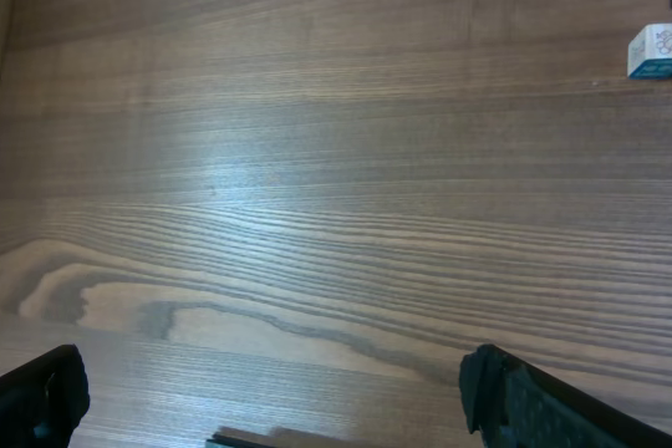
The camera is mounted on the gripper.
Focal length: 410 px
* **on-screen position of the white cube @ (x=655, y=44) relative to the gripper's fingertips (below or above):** above
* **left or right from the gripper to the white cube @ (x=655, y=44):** right
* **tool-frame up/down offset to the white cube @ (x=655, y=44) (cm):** up by 6.1
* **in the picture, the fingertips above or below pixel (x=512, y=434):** above
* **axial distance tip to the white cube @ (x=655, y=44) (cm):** 28.4
